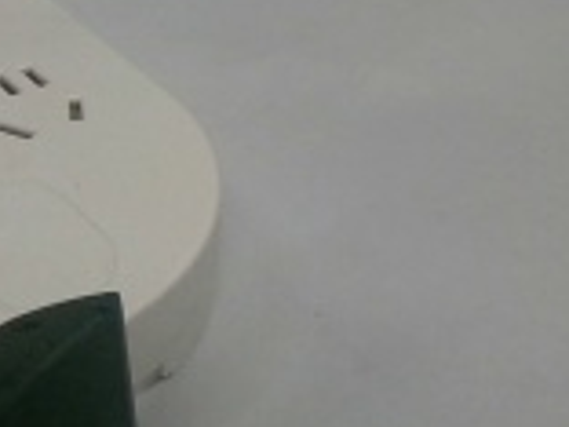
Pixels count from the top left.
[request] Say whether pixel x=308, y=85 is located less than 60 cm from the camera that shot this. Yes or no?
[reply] Yes.
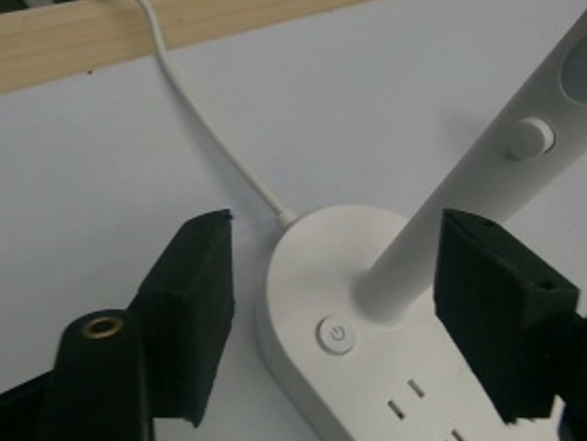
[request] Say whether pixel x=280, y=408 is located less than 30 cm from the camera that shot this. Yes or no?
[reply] Yes.
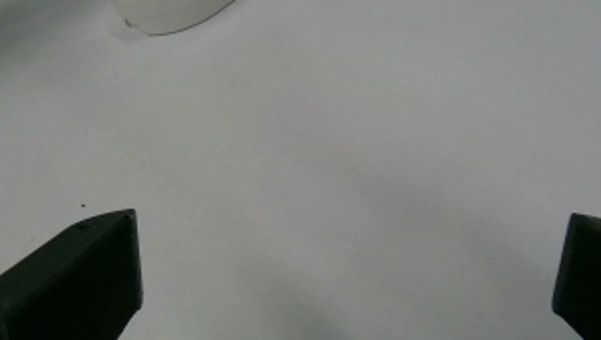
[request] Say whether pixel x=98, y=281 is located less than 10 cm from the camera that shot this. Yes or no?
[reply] Yes.
